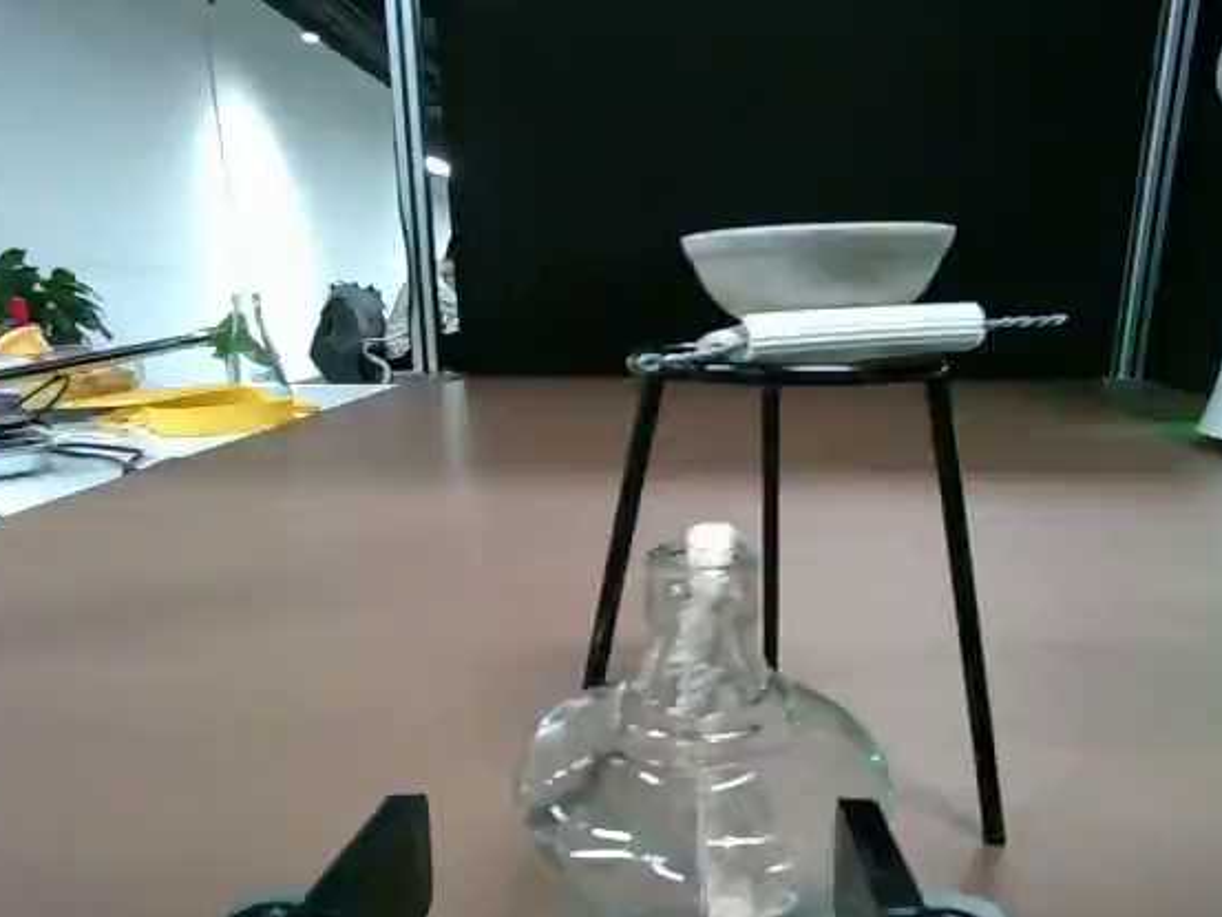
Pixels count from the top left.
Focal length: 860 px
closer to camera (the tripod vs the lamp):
The lamp.
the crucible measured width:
18 mm.
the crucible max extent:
58 mm.
